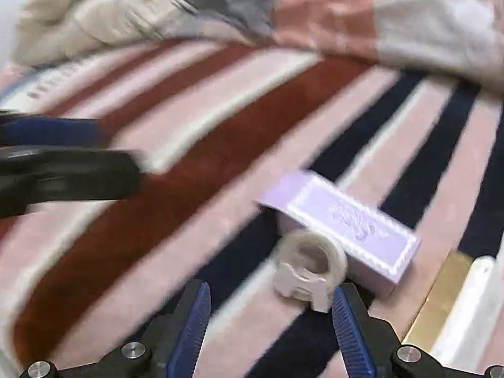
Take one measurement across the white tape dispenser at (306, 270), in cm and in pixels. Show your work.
Real size: about 4.2 cm
Edges: (294, 299), (323, 235)
Size in the image = sqrt((323 - 294)^2 + (299 - 235)^2) = 70 px
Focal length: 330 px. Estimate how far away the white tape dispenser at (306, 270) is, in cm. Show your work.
Distance = focal length * real size / size in the image = 330 * 4.2 / 70 = 19.8 cm
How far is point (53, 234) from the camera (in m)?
0.237
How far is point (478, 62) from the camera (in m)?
0.301
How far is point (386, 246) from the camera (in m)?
0.180
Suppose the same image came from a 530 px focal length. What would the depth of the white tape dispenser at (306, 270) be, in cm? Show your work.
Distance = focal length * real size / size in the image = 530 * 4.2 / 70 = 31.8 cm
